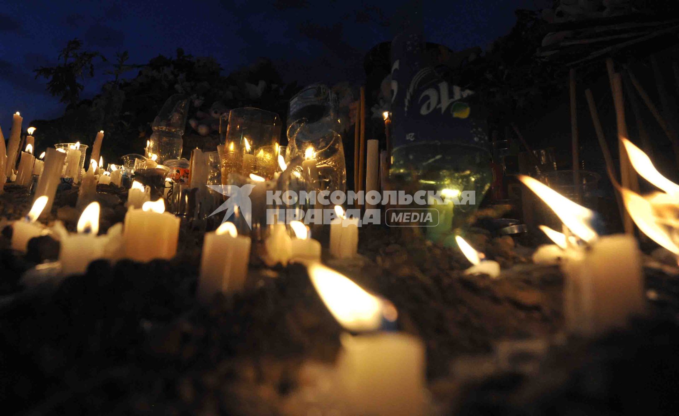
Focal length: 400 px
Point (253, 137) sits 54.9 centimetres from the camera.
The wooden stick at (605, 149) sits 34.7 centimetres from the camera.
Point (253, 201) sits 32.9 centimetres from the camera.
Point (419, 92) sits 42.5 centimetres from the camera.
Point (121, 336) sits 15.9 centimetres from the camera.
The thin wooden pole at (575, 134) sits 38.2 centimetres from the camera.
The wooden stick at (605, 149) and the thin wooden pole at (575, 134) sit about 4.0 centimetres from each other.
